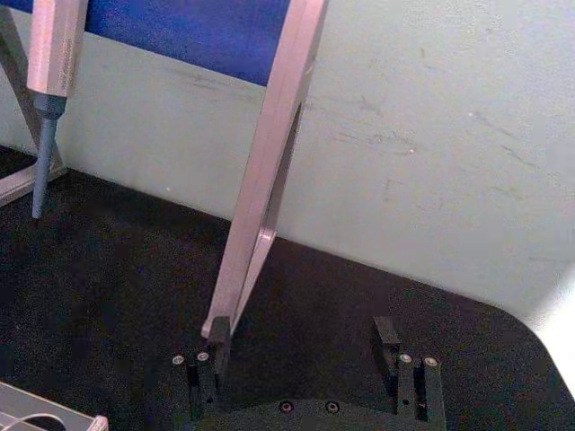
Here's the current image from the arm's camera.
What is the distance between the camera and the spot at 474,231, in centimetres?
40.5 cm.

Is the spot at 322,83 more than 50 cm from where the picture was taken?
No.

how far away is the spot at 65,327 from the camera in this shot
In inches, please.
11.2 in.

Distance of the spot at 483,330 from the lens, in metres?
0.399 m.

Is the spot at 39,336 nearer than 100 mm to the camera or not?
No.

